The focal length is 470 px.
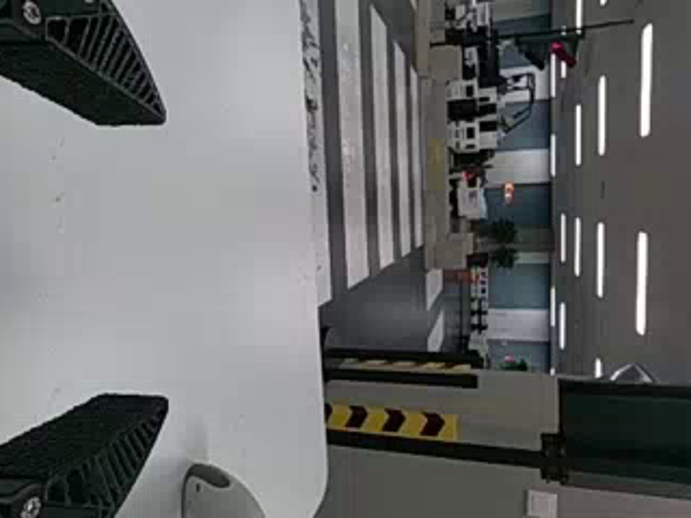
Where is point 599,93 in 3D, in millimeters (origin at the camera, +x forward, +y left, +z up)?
(7866, -4259, 2781)

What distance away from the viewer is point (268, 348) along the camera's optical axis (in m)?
0.512

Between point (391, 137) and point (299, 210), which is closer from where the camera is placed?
point (299, 210)

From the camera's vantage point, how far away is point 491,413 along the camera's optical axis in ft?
7.637

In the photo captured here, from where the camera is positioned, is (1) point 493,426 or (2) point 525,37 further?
(2) point 525,37

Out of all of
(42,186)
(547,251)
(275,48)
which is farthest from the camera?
(547,251)

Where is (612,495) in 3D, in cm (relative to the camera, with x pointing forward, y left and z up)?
(203.6, -115.6, -102.7)

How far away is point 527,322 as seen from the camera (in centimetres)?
1146.4

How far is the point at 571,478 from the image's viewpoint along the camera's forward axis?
1.404m

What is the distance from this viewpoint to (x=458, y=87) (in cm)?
861.0

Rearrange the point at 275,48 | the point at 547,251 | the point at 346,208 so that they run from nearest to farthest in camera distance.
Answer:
the point at 275,48
the point at 346,208
the point at 547,251

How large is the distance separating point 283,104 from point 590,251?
9.730 m

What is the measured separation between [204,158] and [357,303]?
3.108 metres

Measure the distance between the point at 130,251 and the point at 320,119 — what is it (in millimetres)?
2579

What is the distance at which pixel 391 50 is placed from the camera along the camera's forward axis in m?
4.637

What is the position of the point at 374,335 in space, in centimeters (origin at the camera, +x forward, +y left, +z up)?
(393.6, -24.1, -64.1)

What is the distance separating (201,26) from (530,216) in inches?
470.12

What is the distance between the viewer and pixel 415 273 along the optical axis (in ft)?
19.416

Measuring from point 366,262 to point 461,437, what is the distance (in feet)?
5.615

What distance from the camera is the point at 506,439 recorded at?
7.173 ft

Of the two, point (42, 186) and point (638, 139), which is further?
point (638, 139)

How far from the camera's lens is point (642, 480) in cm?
132.1

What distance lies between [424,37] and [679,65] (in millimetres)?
2848
